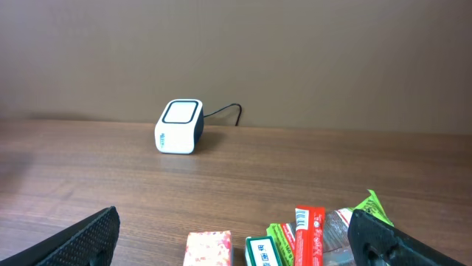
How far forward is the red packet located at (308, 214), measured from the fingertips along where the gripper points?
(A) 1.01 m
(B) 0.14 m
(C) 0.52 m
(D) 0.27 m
B
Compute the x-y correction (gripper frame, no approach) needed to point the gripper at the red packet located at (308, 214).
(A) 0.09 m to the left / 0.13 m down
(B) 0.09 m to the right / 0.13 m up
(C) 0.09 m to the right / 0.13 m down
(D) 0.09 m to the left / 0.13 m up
C
